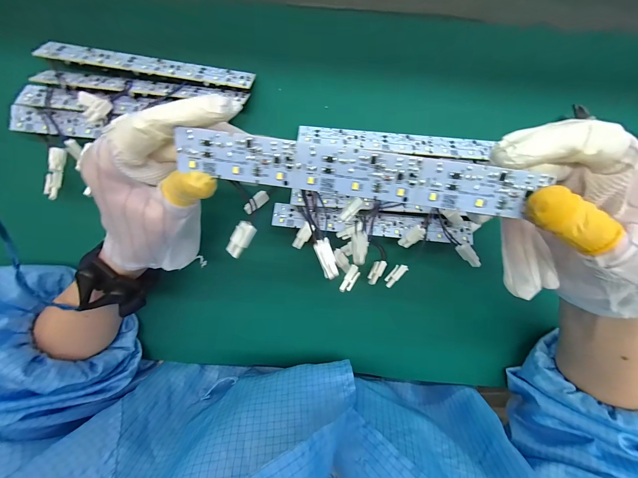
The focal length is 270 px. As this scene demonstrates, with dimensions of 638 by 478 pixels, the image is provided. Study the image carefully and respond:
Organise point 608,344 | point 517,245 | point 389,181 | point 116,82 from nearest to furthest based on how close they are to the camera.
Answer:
point 389,181, point 517,245, point 608,344, point 116,82

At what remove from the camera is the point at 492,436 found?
0.241m

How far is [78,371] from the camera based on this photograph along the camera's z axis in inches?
8.97

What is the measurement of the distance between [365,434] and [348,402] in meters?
0.027

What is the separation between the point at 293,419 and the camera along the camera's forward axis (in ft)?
0.709

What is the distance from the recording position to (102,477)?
0.186 metres

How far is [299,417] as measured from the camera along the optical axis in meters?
0.218

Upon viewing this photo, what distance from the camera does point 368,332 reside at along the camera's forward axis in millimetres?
347

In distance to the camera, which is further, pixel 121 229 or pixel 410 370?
pixel 410 370

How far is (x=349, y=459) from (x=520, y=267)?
177mm

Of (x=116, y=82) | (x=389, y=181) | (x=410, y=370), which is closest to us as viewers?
(x=389, y=181)

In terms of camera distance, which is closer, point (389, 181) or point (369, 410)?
point (389, 181)

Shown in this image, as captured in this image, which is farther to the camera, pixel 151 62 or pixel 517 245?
pixel 151 62

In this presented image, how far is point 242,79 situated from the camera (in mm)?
247

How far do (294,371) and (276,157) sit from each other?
8.01 inches

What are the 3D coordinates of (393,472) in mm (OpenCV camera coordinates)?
(50, 157, 182)

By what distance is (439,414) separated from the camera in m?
0.298

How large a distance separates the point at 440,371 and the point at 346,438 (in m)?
0.166

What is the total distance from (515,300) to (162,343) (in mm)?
388

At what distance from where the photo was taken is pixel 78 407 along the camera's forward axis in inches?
9.36

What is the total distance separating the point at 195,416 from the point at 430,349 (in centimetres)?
26.0

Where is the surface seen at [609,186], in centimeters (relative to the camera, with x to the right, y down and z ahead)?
(14.5, -2.6, 13.6)

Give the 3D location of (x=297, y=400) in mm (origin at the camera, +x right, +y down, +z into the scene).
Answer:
(-18, 136, 229)
